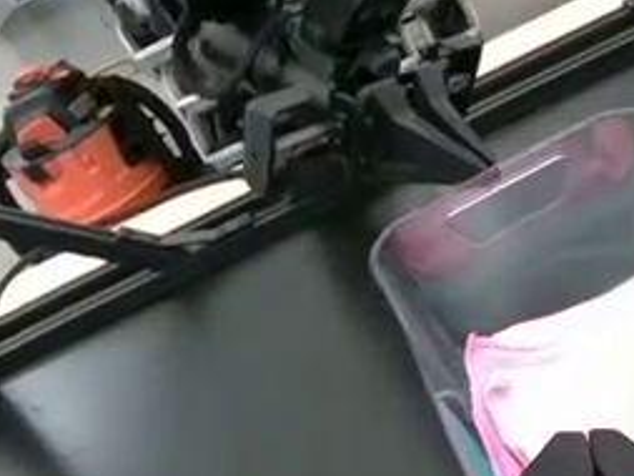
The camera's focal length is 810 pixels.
the spot at pixel (x=332, y=66) distance from lens: 47.0 centimetres
dist the spot at pixel (x=134, y=93) to the spot at pixel (x=229, y=219): 218.6 centimetres
Euclidean distance the spot at pixel (x=231, y=18) to the spot at pixel (x=281, y=442): 25.2 centimetres
